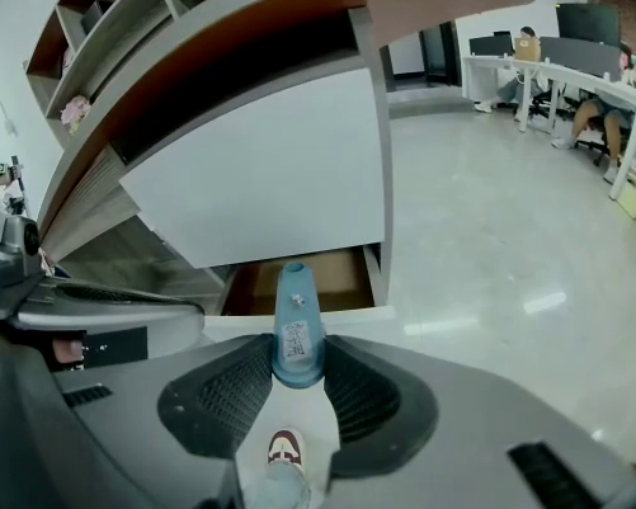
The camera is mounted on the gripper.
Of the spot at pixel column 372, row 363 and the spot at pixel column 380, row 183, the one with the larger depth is the spot at pixel column 380, row 183.
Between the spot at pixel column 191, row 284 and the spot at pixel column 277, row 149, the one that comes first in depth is the spot at pixel column 277, row 149.
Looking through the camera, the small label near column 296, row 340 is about 11.2 centimeters away.
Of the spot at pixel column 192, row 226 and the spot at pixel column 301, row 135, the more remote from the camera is the spot at pixel column 192, row 226.
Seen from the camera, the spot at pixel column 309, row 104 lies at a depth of 8.4 centimeters.
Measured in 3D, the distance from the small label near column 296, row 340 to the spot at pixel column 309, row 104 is 13.4 centimeters.
